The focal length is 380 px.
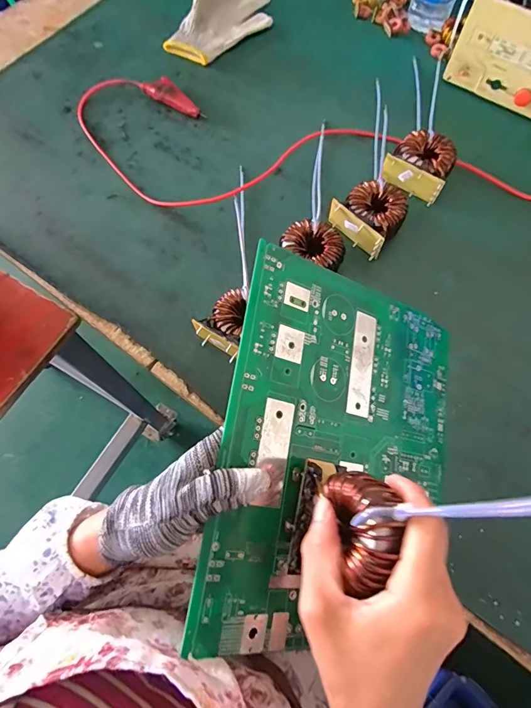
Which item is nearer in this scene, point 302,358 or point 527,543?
point 302,358

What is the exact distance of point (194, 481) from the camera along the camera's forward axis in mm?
242

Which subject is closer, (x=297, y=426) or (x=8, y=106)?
(x=297, y=426)

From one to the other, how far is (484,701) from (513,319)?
69.3 cm

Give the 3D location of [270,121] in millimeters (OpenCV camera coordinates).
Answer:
(7, -323, 534)

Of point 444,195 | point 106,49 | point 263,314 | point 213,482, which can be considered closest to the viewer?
point 213,482

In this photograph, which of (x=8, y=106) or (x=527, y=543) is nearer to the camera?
(x=527, y=543)

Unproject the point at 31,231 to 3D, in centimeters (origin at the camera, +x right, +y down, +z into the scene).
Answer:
(-27.9, -14.5, 45.8)

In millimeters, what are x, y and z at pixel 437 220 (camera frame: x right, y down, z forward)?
(212, -165, 474)

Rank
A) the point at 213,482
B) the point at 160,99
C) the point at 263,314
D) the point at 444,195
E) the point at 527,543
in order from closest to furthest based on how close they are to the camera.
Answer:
the point at 213,482 → the point at 263,314 → the point at 527,543 → the point at 444,195 → the point at 160,99

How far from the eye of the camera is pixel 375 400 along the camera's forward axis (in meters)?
0.331

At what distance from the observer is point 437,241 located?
465mm

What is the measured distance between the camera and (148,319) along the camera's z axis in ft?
1.381

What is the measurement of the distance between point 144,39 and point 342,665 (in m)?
0.775

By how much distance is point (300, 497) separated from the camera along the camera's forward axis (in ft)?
0.887

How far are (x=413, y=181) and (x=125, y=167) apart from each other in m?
0.363

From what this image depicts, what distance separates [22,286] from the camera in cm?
43.6

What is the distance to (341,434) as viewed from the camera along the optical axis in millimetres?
308

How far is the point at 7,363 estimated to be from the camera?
1.331 feet

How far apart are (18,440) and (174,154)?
92.7cm

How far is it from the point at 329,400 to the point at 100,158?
442 mm

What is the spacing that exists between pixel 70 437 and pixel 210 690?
108.6 centimetres

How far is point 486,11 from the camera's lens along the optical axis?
0.466 metres
